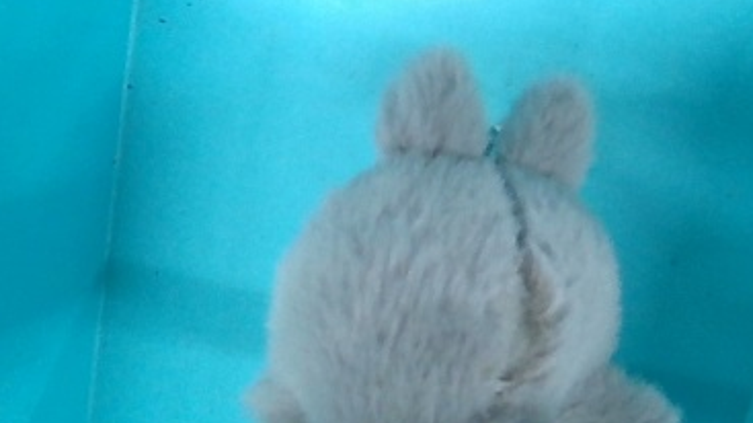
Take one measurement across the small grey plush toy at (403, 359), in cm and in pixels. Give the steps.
True size ≈ 6.9 cm
Edge pixels: (250, 402), (618, 299)
Size in pixels = √((618 − 250)² + (402 − 299)²) = 382 px
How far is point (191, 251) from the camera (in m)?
0.257
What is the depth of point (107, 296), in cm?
26.1
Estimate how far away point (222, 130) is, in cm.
24.7
